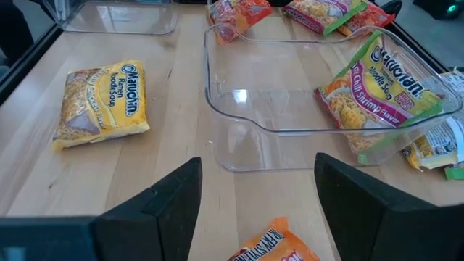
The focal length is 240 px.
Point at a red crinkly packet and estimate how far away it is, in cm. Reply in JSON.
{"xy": [265, 246], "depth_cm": 19.8}
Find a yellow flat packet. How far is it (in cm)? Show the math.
Location: (101, 105)
Endpoints: (61, 111), (145, 94)
Apparent size = sqrt((145 - 61)^2 + (111 - 94)^2) = 86 px
True size: about 10.3 cm
Depth = focal length * true size / apparent size = 240 * 10.3 / 86 = 28.7 cm
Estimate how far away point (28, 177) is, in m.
0.26
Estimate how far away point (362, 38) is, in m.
0.51
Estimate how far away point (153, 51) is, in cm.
43.9
